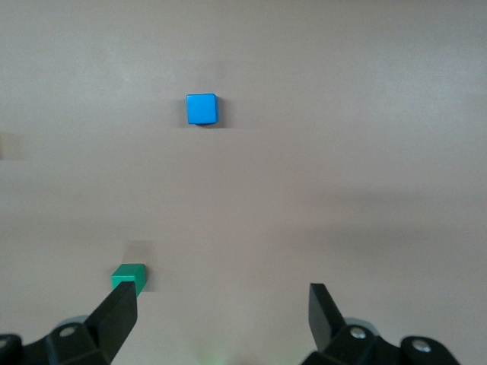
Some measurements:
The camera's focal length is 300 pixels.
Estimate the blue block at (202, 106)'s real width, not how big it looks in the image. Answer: about 0.051 metres
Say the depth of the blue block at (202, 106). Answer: about 0.505 metres
